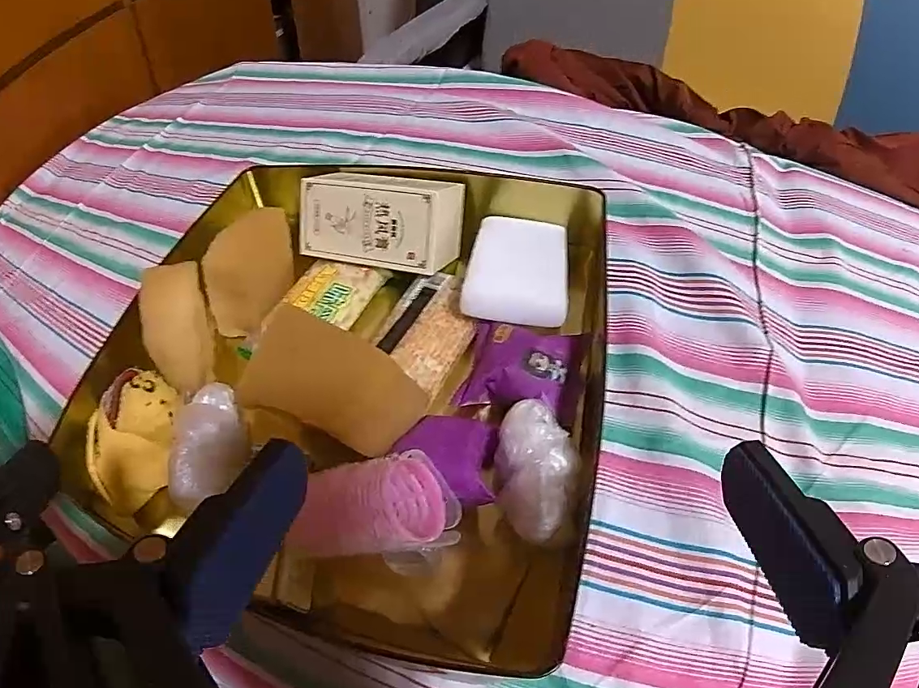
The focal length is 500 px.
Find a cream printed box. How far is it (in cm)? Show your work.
Pixel: (379, 224)
Endpoints: (376, 267), (384, 176)
Size in pixels = sqrt((384 - 376)**2 + (267 - 176)**2) = 91 px
Actual size ~ 5.5 cm
Depth = focal length * actual size / size in pixels = 500 * 5.5 / 91 = 30.2 cm
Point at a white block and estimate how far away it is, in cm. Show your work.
Pixel: (517, 272)
Endpoints: (467, 264), (568, 278)
Size in pixels = sqrt((568 - 467)**2 + (278 - 264)**2) = 102 px
Actual size ~ 5.7 cm
Depth = focal length * actual size / size in pixels = 500 * 5.7 / 102 = 27.9 cm
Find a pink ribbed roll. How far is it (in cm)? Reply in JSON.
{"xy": [375, 507], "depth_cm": 15.8}
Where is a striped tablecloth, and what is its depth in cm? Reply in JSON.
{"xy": [882, 361], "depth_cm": 27.7}
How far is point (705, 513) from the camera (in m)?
0.210
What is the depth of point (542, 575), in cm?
19.6
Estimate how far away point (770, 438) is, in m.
0.243
